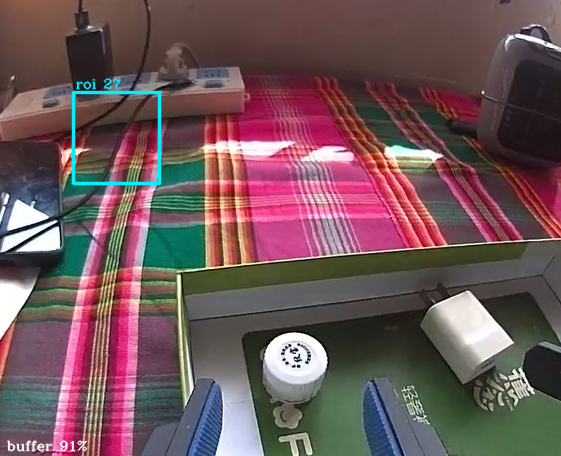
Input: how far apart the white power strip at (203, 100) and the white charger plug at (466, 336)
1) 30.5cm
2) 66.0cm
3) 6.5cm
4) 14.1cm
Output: 1
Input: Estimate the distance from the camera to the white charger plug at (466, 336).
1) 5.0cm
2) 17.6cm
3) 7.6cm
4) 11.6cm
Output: 2
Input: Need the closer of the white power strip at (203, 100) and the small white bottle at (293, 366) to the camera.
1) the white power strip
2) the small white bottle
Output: 2
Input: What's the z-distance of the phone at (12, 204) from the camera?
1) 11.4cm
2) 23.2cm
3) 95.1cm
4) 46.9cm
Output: 2
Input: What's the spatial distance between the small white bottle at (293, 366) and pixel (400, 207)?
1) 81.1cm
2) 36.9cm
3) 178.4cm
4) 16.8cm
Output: 4
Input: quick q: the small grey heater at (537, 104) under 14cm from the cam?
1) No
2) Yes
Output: 1
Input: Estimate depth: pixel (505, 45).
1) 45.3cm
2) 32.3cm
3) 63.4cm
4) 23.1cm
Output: 2
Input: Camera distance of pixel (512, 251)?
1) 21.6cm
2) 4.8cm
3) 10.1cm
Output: 1
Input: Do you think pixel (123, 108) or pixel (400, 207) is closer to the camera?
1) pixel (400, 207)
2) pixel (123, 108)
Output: 1
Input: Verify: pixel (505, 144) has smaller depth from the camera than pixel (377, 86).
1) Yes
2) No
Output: 1
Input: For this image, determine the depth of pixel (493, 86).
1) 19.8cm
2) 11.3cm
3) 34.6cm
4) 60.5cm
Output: 3
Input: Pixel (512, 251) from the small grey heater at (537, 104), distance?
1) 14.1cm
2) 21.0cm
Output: 2
